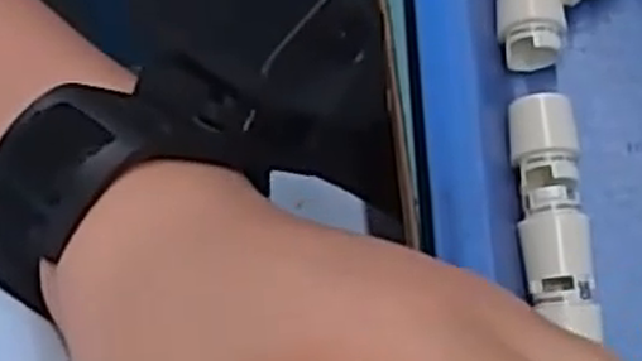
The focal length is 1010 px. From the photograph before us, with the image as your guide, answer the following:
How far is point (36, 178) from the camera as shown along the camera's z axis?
0.213 meters

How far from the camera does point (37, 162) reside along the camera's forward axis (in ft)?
0.706

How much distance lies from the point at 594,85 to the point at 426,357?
18.4 centimetres

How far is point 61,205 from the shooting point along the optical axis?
0.679 ft

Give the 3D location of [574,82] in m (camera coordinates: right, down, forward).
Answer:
(0.080, -0.031, 0.314)

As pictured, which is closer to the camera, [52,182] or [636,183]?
[52,182]

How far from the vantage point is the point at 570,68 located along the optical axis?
1.033ft

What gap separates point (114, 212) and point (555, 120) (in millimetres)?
149

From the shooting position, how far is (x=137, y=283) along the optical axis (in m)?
0.183

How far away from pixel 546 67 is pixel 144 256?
6.75 inches

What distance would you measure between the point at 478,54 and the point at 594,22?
0.130 feet

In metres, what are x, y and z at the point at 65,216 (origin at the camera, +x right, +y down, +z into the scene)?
(-0.051, 0.007, 0.208)

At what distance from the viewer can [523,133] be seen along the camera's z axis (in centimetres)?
29.7

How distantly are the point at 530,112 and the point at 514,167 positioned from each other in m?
0.017

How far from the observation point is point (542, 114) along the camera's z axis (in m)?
0.296

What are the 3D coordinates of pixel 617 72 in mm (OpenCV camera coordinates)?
(94, -34, 312)

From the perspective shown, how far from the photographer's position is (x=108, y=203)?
0.661ft

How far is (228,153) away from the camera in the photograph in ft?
0.727

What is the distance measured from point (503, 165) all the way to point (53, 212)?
5.77 inches
